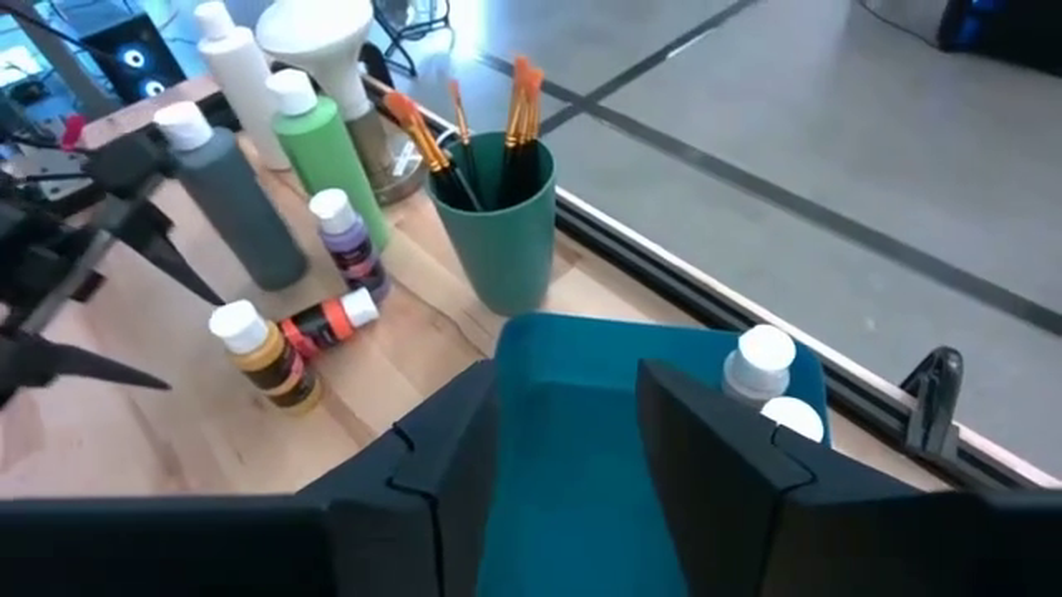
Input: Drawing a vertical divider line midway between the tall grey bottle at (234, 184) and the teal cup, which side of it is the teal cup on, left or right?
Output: Right.
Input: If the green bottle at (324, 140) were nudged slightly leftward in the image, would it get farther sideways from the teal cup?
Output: Yes.
